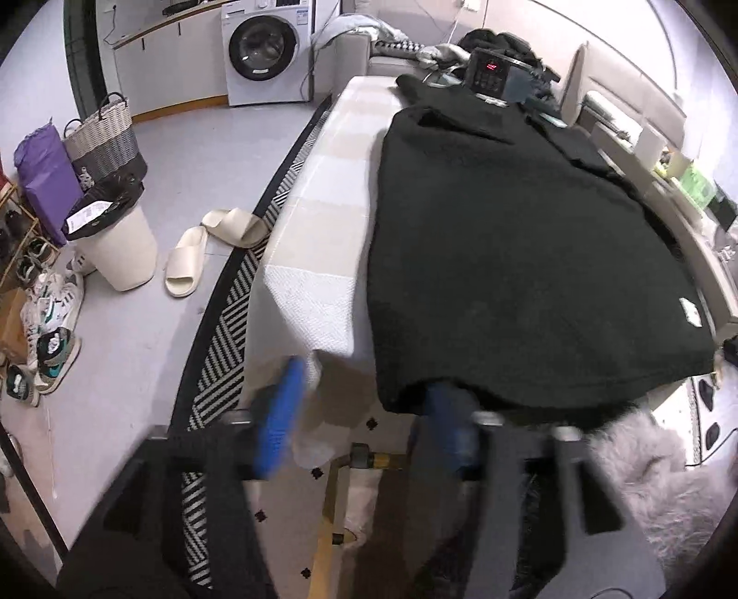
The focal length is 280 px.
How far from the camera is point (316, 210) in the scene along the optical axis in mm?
229

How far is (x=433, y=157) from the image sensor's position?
272mm

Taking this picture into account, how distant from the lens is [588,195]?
11.52 inches

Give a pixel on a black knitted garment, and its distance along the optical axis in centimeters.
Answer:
(507, 240), 20.8 centimeters

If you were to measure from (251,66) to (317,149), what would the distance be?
6.464ft

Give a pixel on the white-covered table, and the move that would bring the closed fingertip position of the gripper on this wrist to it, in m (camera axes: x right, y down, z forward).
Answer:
(322, 258), offset (-0.027, -0.058, 0.069)

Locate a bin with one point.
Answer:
[115, 240]

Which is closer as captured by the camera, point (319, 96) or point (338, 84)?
point (338, 84)

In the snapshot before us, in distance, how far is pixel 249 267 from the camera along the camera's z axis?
0.797m

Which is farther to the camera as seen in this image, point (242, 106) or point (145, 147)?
point (242, 106)

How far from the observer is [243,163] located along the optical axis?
1.182m

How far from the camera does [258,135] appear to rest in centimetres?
137.8

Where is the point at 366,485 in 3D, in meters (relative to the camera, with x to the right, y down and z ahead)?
(0.006, 0.221, 0.267)

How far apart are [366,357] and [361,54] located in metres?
1.758

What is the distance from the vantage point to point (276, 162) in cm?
118.0

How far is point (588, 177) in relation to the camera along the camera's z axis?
1.044ft

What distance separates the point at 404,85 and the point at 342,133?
0.792 feet

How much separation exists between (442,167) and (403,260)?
0.146 m

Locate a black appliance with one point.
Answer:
(491, 73)

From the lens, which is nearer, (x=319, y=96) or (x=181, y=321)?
(x=181, y=321)

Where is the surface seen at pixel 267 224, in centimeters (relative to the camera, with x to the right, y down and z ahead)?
(-31.5, -22.4, 89.9)
